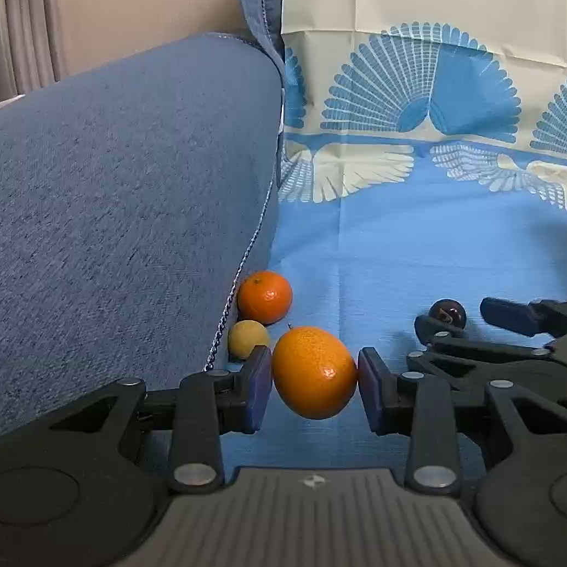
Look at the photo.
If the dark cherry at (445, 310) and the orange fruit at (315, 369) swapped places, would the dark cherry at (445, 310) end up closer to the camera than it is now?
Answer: yes
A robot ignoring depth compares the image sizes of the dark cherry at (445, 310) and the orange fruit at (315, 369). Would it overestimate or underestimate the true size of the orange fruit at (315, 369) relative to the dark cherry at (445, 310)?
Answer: overestimate
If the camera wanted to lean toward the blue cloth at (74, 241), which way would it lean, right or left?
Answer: left
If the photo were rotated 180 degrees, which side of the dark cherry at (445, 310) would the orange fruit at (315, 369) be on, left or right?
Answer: right
